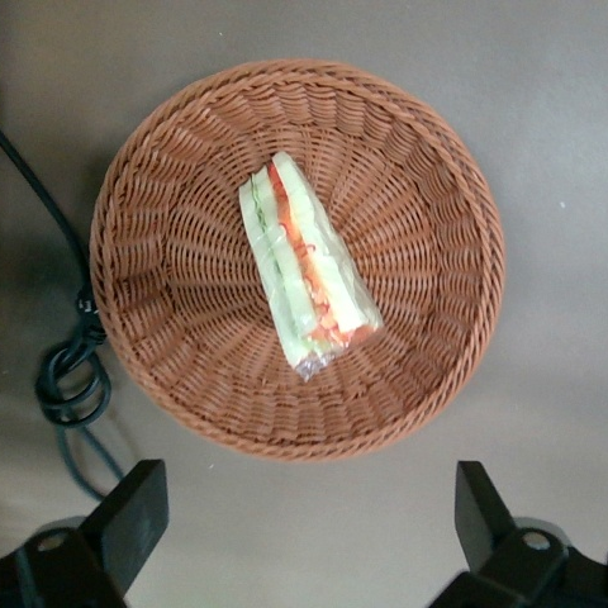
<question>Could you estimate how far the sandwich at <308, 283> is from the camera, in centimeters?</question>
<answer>29.0 centimeters</answer>
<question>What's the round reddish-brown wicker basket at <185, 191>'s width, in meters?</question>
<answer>0.290 meters</answer>
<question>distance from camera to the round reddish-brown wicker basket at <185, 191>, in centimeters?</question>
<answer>37.1 centimeters</answer>
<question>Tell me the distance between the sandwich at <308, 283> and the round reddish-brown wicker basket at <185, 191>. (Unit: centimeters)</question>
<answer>14.8 centimeters</answer>
